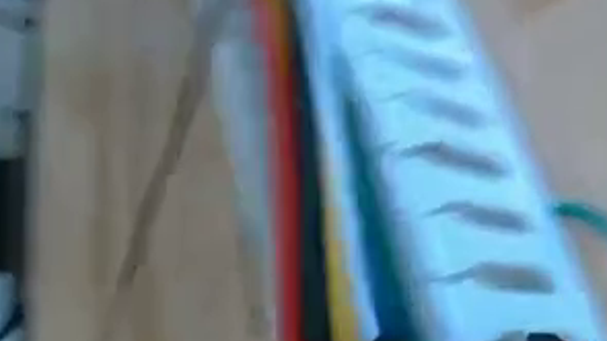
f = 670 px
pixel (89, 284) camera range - 0.38 meters
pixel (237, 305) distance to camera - 0.26 meters
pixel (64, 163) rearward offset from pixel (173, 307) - 0.15 meters
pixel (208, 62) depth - 0.31 meters
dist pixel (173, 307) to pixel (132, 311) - 0.04 meters
